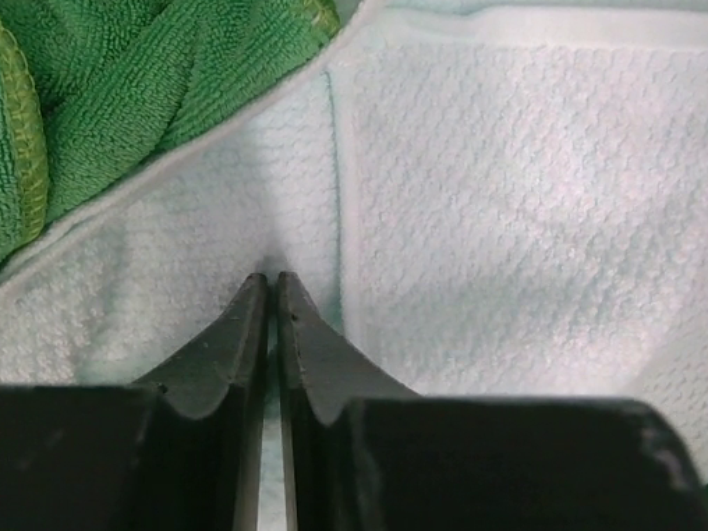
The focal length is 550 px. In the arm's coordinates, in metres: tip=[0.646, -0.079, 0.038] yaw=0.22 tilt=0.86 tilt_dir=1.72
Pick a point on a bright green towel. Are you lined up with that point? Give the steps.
Bright green towel: at (49, 27)
Spot straight below the gripper: (271, 283)
Error right in the image ≈ -0.046 m
Error up in the image ≈ 0.055 m
Image right, in the arm's axes = (cos(yaw), sin(yaw)) = (cos(0.22), sin(0.22)) = (0.976, 0.218)
Image up, in the arm's axes = (-sin(yaw), cos(yaw)) = (-0.218, 0.976)
Move = error right × image right + error up × image up = -0.046 × (0.976, 0.218) + 0.055 × (-0.218, 0.976) = (-0.057, 0.044) m
Goal = tip + move = (0.646, -0.079) + (-0.057, 0.044) = (0.589, -0.035) m
Distance to move = √((-0.057)² + 0.044²) = 0.072 m
Lined up (within 0.02 m)? 0.072 ≥ 0.02, so no
